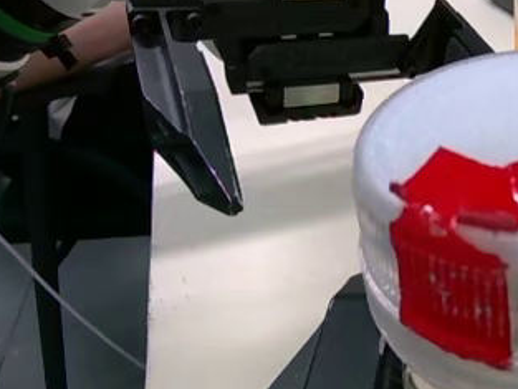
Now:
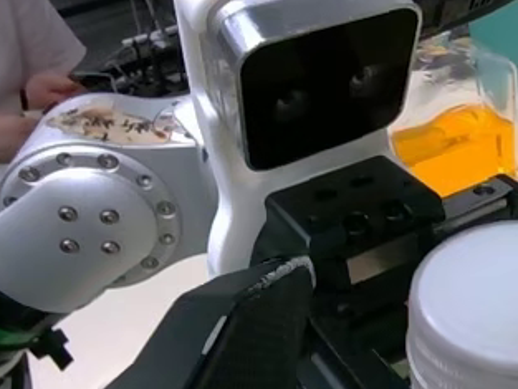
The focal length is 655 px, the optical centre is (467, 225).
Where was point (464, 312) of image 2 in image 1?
moved
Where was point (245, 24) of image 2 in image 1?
out of view
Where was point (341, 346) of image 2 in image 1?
moved
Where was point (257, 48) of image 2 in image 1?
out of view
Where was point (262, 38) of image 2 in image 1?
out of view
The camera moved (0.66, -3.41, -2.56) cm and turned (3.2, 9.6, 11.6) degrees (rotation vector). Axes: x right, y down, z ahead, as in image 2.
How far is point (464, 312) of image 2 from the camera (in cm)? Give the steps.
Same point in image 1: it moved, so can't triangulate
Depth ≈ 9.4 cm
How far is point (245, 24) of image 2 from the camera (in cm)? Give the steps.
Same point in image 1: out of view, so can't triangulate
Depth ≈ 12.4 cm
